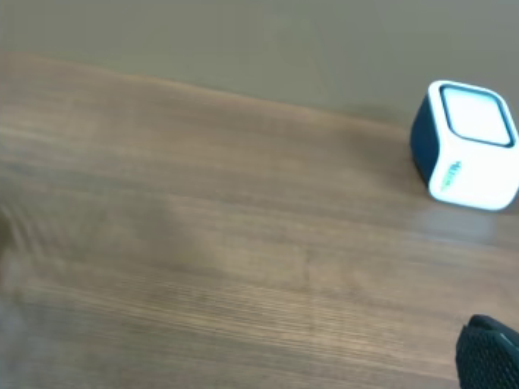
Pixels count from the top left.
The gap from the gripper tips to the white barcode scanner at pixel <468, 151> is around 446 mm.
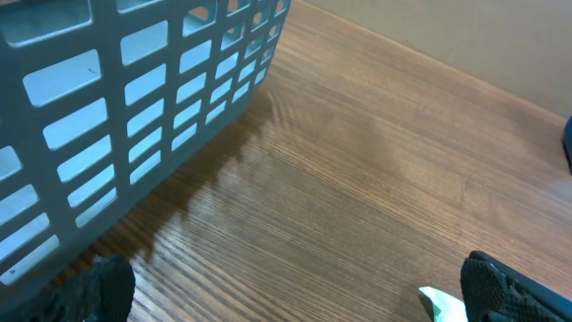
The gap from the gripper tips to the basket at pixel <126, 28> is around 110 mm.
